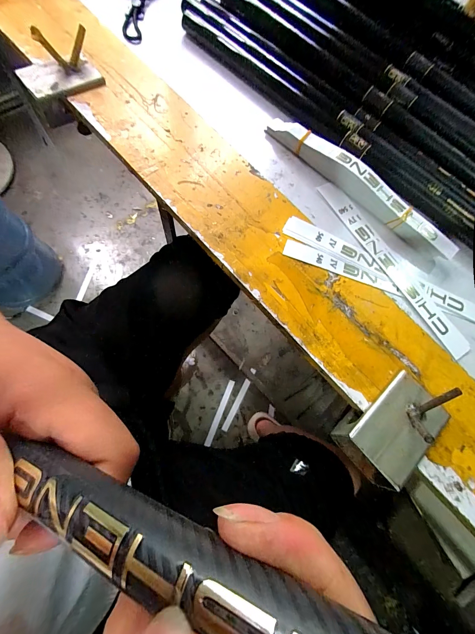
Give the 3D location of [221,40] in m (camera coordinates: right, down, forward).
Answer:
(-0.020, -0.359, 0.354)

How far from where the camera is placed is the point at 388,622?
73.8 cm

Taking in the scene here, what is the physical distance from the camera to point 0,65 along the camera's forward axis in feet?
3.402

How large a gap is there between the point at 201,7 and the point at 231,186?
0.287 meters

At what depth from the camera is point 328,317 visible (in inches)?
10.46

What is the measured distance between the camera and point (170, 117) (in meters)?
0.323

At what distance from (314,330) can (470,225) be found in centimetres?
21.8

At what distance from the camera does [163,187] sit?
0.291 m

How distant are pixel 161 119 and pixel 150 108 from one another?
2.2 centimetres

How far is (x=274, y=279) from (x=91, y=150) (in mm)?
1287

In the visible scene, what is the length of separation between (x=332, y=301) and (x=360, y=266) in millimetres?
56

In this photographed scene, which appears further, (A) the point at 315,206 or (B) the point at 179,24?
(B) the point at 179,24

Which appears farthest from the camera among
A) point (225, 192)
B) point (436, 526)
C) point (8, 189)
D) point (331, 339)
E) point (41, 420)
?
point (8, 189)

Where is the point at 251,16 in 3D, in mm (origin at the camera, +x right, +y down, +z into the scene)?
(18, -395, 358)

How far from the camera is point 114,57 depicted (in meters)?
0.346

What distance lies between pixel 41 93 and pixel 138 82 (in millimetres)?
109

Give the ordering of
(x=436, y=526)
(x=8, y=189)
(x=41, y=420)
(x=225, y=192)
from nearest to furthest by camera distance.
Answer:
1. (x=41, y=420)
2. (x=225, y=192)
3. (x=436, y=526)
4. (x=8, y=189)

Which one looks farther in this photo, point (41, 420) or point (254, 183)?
point (254, 183)

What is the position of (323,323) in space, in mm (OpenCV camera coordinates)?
(83, 6, 263)

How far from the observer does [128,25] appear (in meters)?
0.360

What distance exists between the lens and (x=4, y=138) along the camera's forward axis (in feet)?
3.679

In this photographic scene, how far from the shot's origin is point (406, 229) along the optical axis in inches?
11.70
